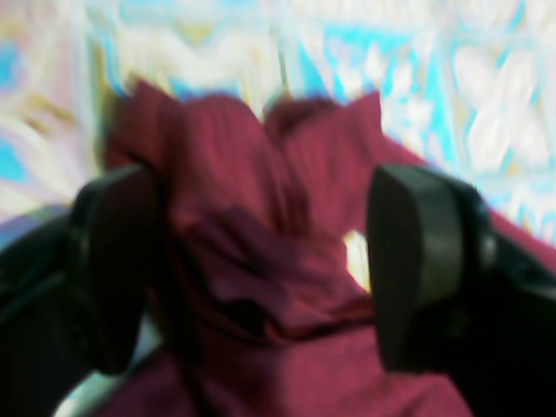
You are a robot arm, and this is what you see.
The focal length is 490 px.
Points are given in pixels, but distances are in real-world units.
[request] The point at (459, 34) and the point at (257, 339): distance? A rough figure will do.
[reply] As the crow flies, the point at (459, 34) to the point at (257, 339) is 199 millimeters.
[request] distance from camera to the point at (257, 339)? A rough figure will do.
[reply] Looking through the camera, the point at (257, 339) is about 170 millimeters away.
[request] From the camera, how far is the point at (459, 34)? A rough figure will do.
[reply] The point at (459, 34) appears at a camera distance of 264 millimeters.
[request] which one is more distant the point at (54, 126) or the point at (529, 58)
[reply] Of the two, the point at (54, 126) and the point at (529, 58), the farther is the point at (529, 58).
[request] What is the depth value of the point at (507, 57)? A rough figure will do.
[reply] By my estimate, the point at (507, 57) is 279 millimeters from the camera.
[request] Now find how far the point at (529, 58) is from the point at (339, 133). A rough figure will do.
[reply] Measured point to point, the point at (339, 133) and the point at (529, 58) are 154 millimeters apart.
